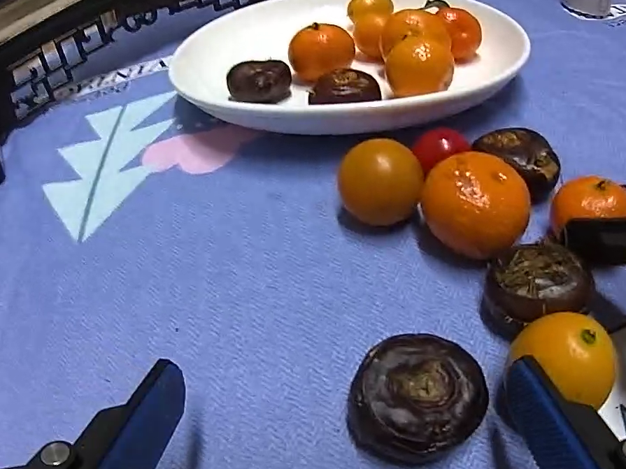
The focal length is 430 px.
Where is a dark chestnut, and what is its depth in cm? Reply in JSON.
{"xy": [418, 399], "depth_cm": 11.3}
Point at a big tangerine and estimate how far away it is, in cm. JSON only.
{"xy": [473, 200], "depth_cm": 15.4}
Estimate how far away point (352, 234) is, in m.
0.19
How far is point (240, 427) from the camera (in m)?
0.13
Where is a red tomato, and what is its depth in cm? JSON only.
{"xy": [438, 143], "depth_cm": 19.0}
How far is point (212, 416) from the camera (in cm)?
13.5
